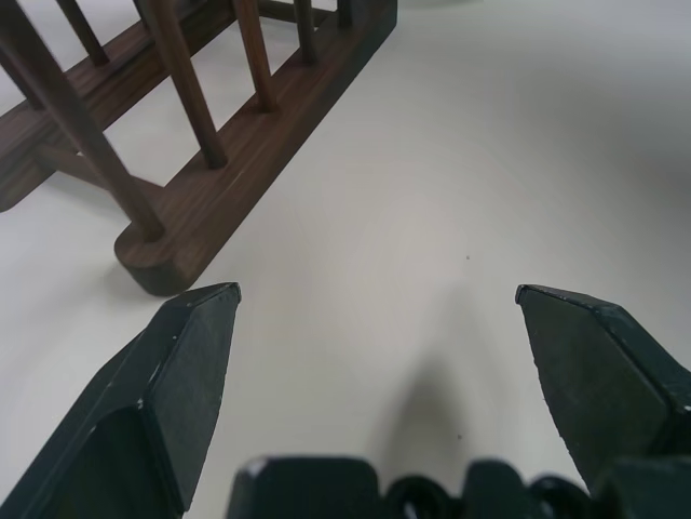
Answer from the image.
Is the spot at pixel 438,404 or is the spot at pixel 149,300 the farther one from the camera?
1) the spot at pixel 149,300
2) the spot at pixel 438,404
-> 1
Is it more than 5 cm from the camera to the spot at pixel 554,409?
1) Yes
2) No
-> 1
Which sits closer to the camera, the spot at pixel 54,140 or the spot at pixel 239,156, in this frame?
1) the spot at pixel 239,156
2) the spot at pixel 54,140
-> 1
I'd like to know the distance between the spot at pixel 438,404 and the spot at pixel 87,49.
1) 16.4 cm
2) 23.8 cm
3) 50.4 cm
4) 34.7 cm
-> 2
